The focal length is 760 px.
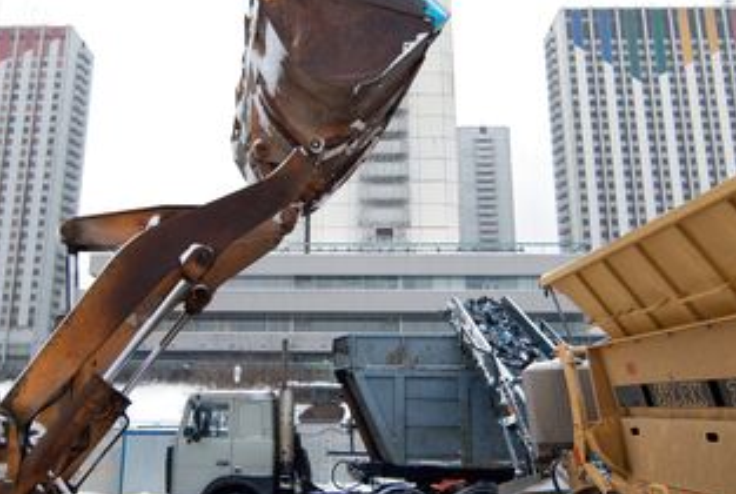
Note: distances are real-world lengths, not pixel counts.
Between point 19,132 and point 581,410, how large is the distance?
2704 inches

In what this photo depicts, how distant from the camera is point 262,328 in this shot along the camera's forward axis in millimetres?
56975

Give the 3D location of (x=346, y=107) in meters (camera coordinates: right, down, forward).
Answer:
(-0.12, -0.70, 3.78)

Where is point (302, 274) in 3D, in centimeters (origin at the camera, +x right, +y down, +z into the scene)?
(-524, 202, 5838)

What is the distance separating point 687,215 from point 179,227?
2654mm

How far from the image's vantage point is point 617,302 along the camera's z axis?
559 centimetres

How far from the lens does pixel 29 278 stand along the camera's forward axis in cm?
6129

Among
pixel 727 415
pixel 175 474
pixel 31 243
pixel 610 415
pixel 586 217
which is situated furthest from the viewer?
pixel 586 217

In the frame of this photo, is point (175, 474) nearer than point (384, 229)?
Yes

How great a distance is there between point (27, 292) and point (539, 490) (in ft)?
200

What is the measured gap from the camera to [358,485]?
1312 centimetres

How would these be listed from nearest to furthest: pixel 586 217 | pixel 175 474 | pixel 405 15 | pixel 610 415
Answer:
pixel 405 15, pixel 610 415, pixel 175 474, pixel 586 217

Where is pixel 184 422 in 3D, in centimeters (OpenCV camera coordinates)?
(-276, 261, 1121)

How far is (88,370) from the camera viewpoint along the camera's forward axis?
3.54 metres

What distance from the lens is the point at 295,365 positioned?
175 feet

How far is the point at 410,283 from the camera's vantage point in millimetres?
59987

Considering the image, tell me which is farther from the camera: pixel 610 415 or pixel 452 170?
pixel 452 170

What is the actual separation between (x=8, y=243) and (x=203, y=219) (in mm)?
63418

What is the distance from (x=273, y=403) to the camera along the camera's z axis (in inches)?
454

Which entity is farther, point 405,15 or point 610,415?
point 610,415

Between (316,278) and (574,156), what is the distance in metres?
37.7

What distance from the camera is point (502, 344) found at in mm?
11789

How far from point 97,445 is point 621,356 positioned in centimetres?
385
